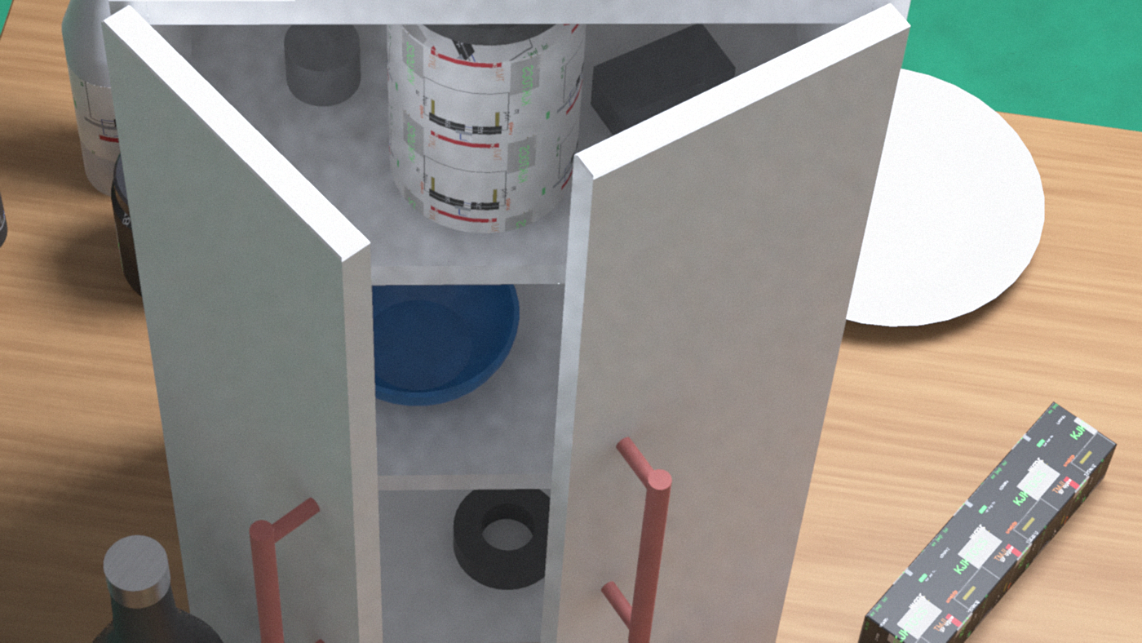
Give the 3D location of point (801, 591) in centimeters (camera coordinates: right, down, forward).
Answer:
(13.7, 16.1, 166.3)

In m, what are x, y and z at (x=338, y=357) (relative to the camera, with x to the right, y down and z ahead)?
(-0.094, 0.015, 1.135)

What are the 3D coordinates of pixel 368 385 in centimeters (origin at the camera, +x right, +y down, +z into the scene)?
(-8.4, 2.7, 115.8)

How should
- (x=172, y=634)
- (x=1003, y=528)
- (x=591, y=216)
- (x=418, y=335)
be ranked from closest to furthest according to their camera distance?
(x=591, y=216) < (x=172, y=634) < (x=418, y=335) < (x=1003, y=528)

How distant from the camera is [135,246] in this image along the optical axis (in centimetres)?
126.2

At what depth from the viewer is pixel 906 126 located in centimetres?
185.5

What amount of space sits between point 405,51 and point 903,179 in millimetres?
676

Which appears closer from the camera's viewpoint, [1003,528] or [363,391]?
[363,391]

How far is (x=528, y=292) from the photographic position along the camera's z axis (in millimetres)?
1528

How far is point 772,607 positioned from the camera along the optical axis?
5.112 feet

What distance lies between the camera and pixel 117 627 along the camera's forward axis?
134.7cm

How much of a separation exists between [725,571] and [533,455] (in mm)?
119

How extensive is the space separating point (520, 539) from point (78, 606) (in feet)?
0.860

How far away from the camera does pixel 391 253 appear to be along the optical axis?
1306 mm

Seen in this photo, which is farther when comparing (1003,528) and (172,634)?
(1003,528)

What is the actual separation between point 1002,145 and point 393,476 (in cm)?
56.7

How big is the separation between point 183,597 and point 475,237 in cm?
42.9

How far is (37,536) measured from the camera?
5.455 feet

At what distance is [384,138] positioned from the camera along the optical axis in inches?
52.93

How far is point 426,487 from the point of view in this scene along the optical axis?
147.0 centimetres

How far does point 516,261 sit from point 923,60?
1.451 metres

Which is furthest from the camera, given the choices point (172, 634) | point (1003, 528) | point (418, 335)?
point (1003, 528)

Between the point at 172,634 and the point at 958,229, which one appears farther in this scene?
the point at 958,229
